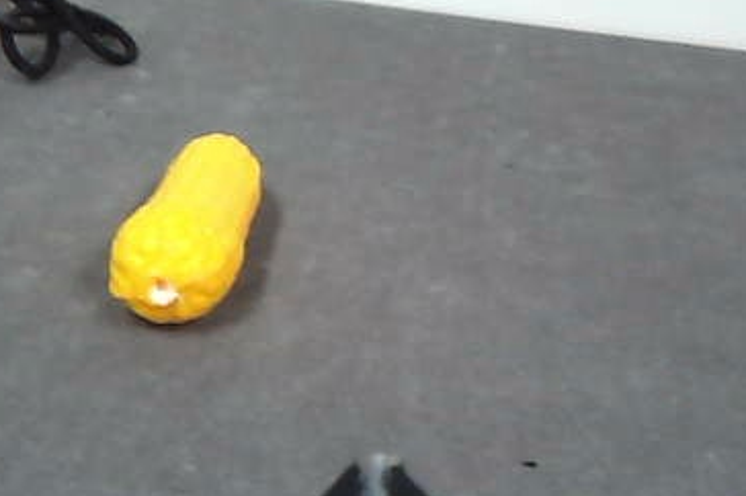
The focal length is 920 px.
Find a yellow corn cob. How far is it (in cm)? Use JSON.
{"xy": [181, 246], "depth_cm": 33.1}
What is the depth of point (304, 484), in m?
0.29
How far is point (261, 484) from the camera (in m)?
0.29
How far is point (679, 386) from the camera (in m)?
0.35
